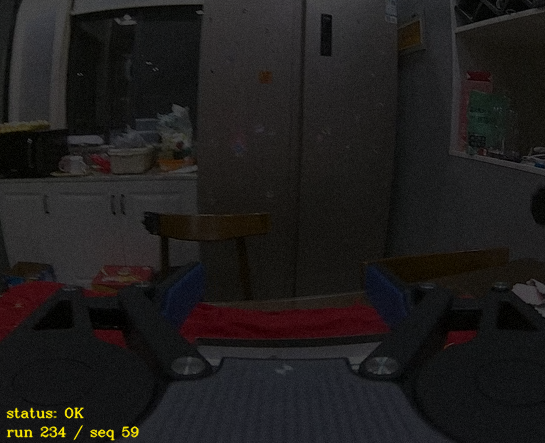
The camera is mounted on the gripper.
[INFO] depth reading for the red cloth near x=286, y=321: 0.54 metres
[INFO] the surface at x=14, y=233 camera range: 1.64 metres
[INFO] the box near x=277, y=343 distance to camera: 0.44 metres
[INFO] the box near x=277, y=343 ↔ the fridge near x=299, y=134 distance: 1.12 metres
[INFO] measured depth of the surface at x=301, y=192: 1.48 metres
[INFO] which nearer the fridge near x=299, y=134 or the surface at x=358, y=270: the fridge near x=299, y=134
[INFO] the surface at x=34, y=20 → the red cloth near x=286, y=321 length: 2.60 metres
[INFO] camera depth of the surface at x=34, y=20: 1.58 metres
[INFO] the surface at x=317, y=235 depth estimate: 1.56 metres
